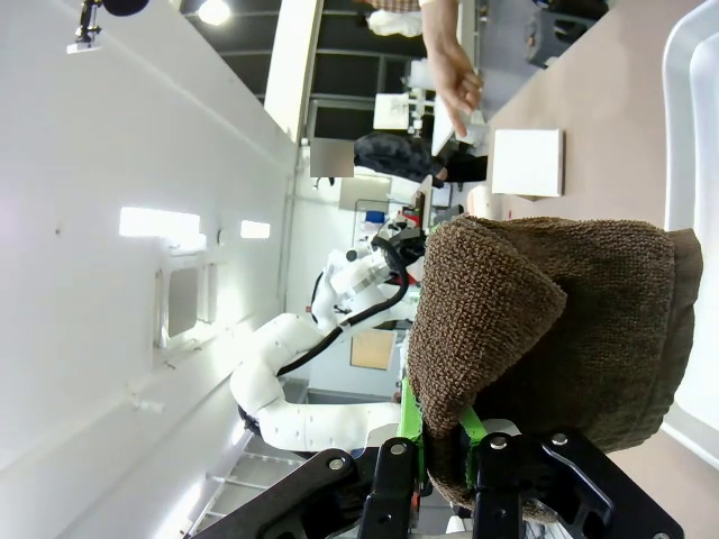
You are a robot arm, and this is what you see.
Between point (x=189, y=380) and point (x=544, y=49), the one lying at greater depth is point (x=189, y=380).
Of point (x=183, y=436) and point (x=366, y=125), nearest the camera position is point (x=183, y=436).
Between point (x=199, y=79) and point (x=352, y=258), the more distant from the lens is point (x=199, y=79).
